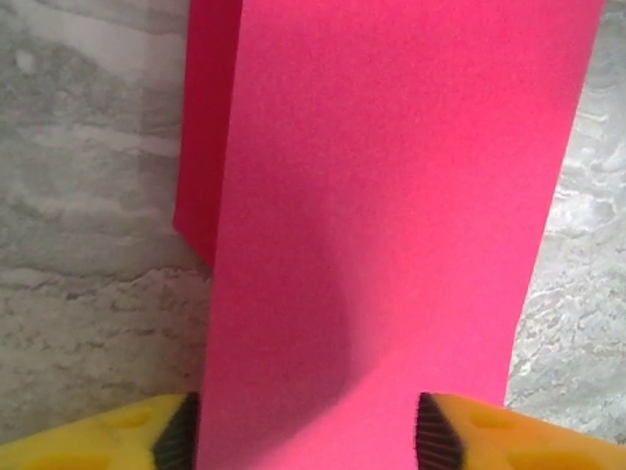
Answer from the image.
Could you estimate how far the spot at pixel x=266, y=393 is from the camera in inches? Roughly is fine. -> 4
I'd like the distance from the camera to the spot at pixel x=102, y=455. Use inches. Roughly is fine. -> 3
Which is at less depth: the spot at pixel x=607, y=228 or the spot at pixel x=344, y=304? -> spot at pixel x=344, y=304
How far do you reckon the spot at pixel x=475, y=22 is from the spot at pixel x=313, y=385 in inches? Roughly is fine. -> 3
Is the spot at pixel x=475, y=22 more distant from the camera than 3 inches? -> yes
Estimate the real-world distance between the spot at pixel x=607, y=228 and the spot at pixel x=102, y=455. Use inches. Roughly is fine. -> 6
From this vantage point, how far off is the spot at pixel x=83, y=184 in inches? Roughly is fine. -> 3
